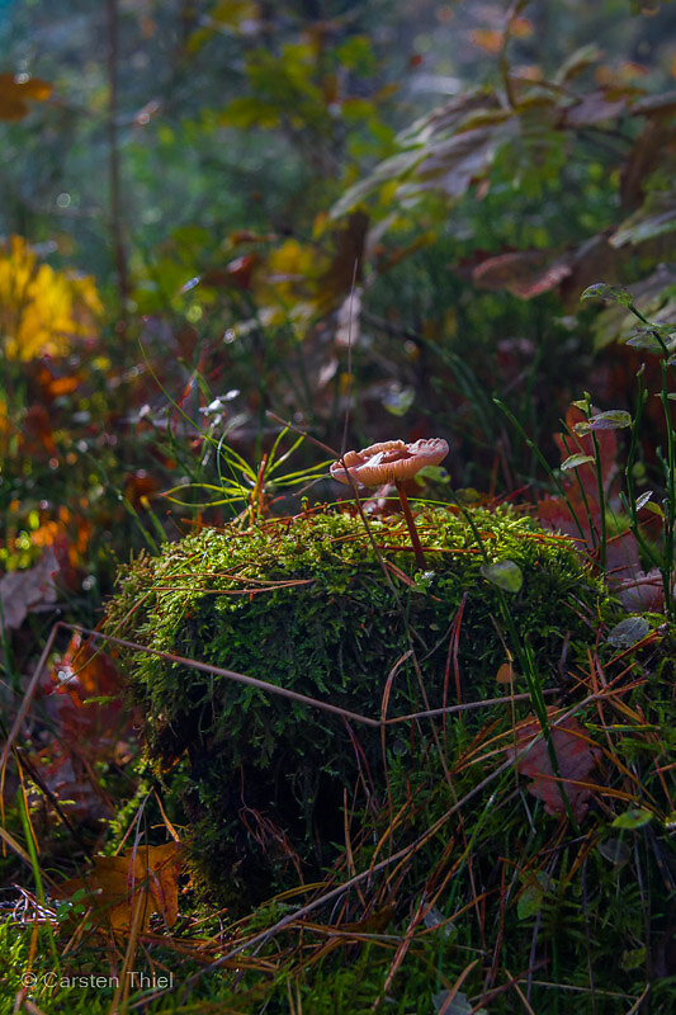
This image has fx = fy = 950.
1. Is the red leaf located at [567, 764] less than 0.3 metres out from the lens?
No
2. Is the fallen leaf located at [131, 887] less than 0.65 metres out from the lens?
Yes
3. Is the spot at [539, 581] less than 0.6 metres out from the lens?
Yes
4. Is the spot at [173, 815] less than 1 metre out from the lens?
Yes
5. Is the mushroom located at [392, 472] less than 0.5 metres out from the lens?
Yes
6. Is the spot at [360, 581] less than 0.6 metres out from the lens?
Yes
